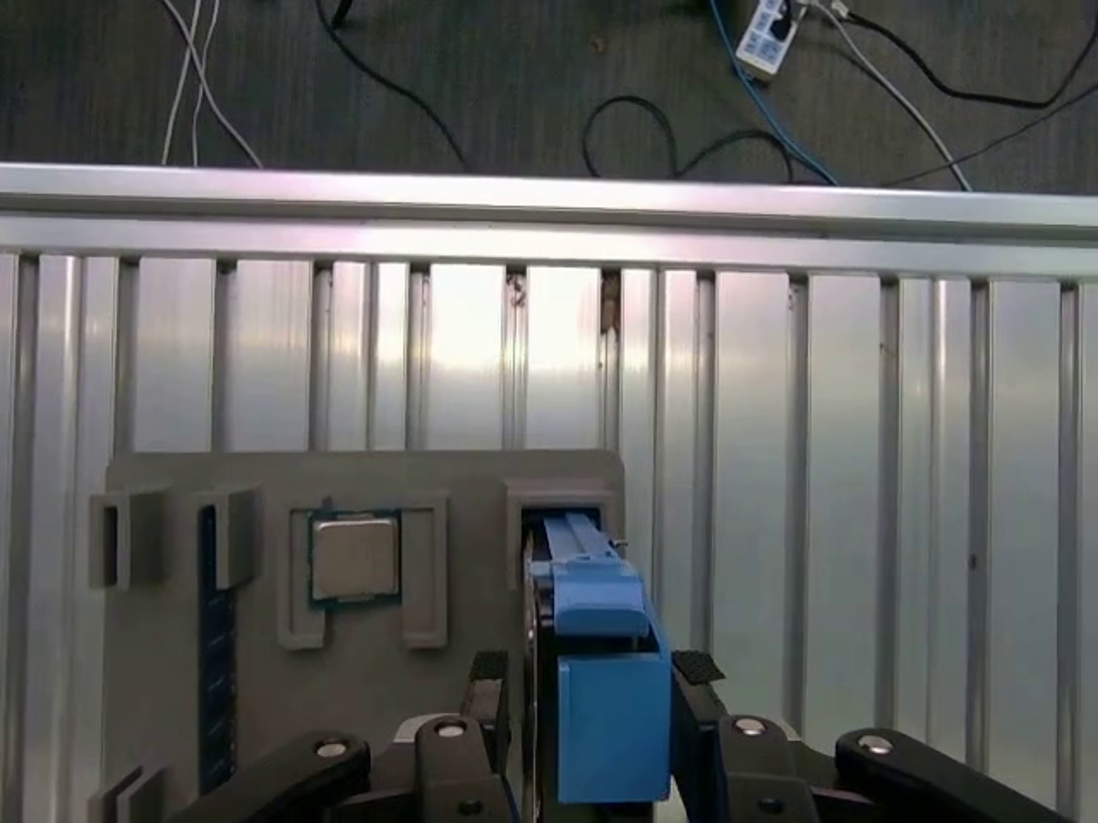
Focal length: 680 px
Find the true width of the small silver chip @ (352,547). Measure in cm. 3.1 cm
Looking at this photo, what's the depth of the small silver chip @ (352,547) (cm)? 26.1 cm
